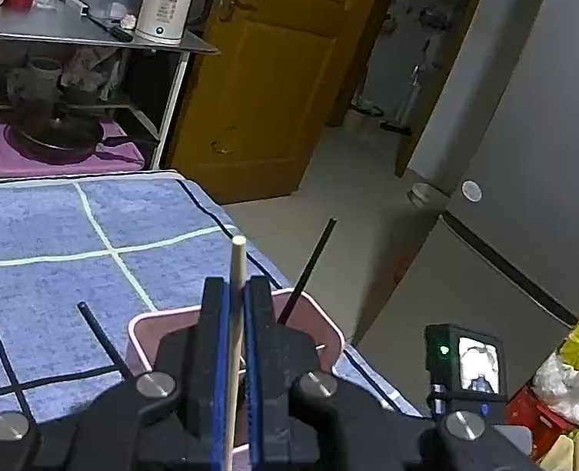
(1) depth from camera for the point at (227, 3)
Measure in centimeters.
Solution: About 140.8 centimeters
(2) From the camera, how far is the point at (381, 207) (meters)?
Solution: About 2.668 meters
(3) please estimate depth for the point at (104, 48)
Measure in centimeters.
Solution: About 139.8 centimeters
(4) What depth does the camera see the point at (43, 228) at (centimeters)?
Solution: About 49.9 centimeters
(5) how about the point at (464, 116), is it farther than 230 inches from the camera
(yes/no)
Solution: No
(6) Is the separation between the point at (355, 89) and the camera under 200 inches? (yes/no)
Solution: Yes
